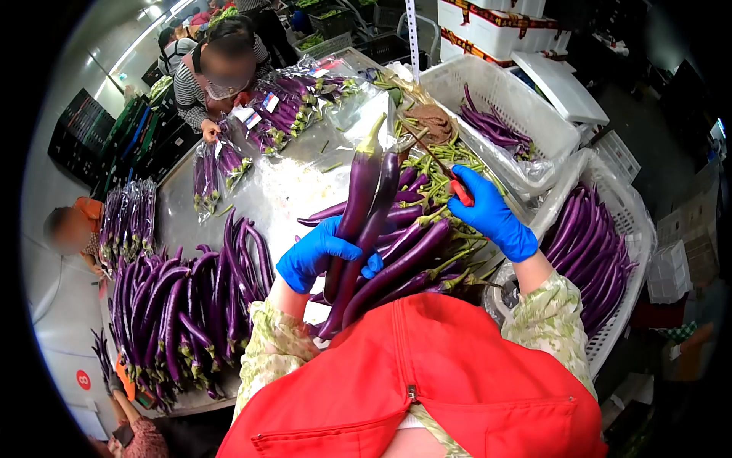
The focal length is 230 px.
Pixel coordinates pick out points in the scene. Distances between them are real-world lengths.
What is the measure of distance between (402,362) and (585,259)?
1.842ft

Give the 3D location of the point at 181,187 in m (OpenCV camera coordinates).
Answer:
(-0.885, -0.187, 0.771)

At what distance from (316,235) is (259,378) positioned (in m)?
0.215

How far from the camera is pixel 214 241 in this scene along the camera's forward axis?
0.655m

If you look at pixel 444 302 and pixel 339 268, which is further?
pixel 444 302

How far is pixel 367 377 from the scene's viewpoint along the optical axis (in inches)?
7.76

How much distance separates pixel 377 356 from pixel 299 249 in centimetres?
16.7

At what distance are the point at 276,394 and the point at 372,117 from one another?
0.748 m

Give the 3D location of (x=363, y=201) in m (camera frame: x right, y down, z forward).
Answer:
(-0.015, -0.032, 0.270)

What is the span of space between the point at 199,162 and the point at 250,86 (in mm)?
375

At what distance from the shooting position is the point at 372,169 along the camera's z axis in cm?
24.9

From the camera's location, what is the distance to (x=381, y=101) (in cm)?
71.4

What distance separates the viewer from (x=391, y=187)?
28.9 centimetres

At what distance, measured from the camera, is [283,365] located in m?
0.282

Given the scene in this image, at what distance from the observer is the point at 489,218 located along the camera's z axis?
0.290 m

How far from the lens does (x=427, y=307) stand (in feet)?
1.137

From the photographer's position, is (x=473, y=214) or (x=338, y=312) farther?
(x=338, y=312)

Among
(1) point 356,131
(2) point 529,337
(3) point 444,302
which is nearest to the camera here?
(2) point 529,337

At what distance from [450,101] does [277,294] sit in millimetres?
1104

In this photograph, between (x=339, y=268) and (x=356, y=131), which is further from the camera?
(x=356, y=131)

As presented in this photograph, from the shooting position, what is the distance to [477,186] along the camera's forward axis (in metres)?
0.295

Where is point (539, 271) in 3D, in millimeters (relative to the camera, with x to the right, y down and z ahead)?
(235, 61, 275)

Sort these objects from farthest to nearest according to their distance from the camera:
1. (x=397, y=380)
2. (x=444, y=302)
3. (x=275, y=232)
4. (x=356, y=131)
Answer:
1. (x=356, y=131)
2. (x=275, y=232)
3. (x=444, y=302)
4. (x=397, y=380)
